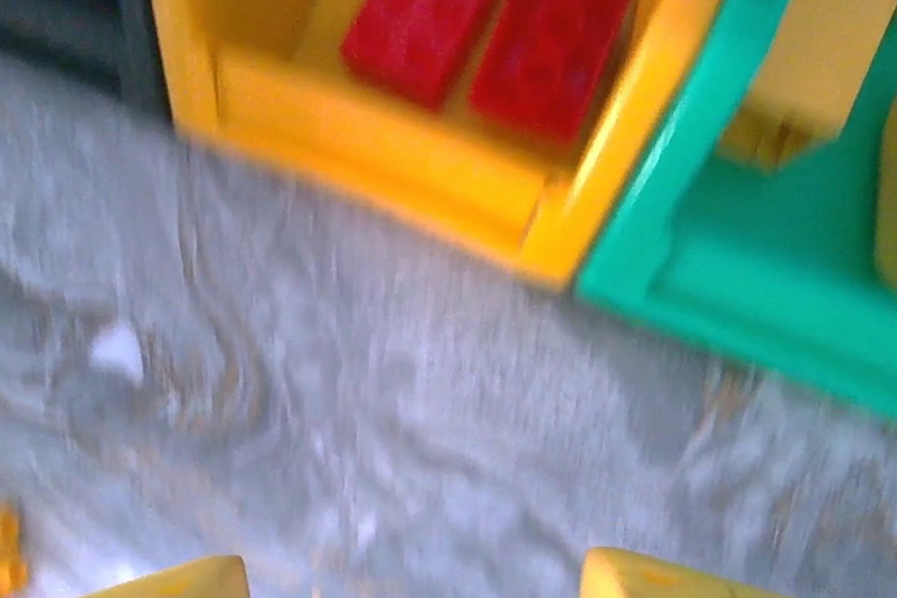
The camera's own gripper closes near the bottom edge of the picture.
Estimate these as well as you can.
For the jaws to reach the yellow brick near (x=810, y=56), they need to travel 10 cm right, 7 cm up and 9 cm forward.
